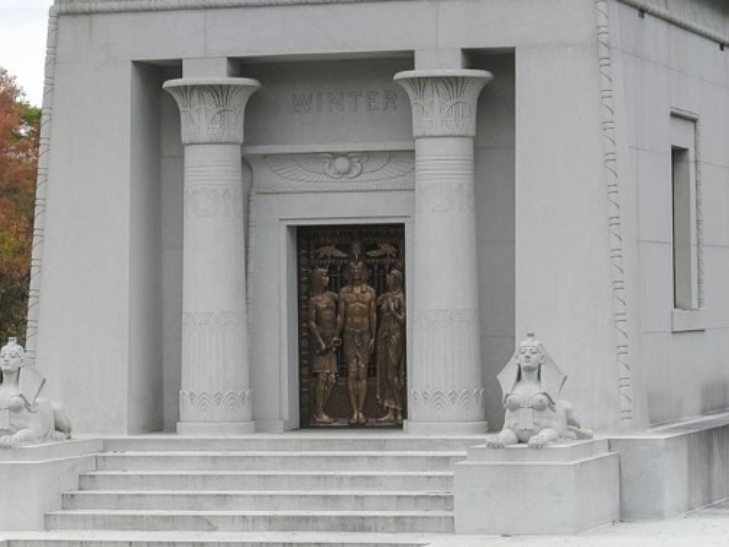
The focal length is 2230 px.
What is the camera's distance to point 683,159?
2197cm

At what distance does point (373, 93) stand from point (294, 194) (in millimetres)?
1174

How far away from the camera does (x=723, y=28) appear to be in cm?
2316

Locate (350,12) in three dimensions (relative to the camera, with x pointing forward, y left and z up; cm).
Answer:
(1935, 12, 227)

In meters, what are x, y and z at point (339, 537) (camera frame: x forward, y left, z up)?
(16.62, 0.19, -1.96)

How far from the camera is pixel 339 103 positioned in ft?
66.5

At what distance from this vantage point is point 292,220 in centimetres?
2034

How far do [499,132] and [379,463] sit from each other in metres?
3.43

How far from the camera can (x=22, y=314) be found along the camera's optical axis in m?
44.0

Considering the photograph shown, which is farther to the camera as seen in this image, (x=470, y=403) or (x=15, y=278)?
(x=15, y=278)

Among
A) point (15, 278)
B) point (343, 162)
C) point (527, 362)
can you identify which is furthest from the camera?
point (15, 278)

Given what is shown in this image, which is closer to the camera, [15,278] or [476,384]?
[476,384]

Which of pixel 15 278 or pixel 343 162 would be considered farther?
pixel 15 278

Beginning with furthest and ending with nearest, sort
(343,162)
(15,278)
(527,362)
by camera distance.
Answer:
(15,278)
(343,162)
(527,362)

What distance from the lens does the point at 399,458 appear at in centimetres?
1829

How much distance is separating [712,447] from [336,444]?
338 cm

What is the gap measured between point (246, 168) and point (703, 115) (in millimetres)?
4866

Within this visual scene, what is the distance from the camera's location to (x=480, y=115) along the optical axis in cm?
1996

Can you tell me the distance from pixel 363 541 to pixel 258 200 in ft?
16.0

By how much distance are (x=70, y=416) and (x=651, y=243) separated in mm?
5387

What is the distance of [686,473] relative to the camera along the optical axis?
18.9 metres

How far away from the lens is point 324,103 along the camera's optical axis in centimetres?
2032

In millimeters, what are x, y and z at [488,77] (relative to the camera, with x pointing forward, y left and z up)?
(19178, -1061, 1683)
